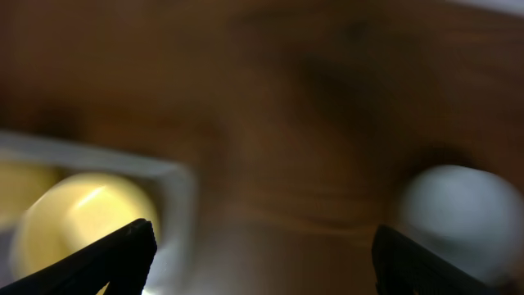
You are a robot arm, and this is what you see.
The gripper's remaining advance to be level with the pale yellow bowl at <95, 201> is one hundred seventy-seven millimetres.
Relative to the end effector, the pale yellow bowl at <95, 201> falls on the left.
